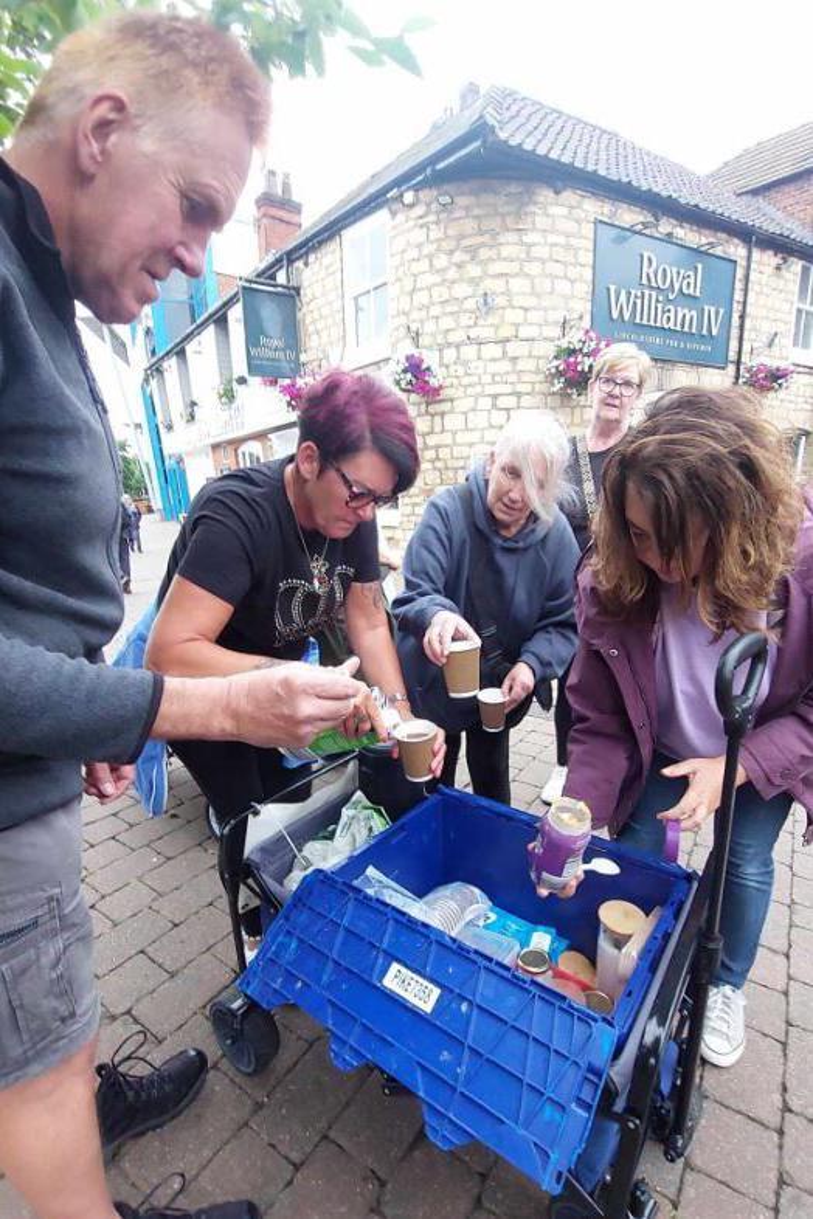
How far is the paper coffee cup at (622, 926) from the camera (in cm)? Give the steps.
Edge pixels: (604, 902), (633, 936)
Actual size ≈ 11.2 cm
Size in the image = √((633 − 604)² + (936 − 902)²) = 45 px
Focal length ≈ 600 px
Depth = focal length × actual size / size in the image = 600 × 11.2 / 45 = 149.3 cm
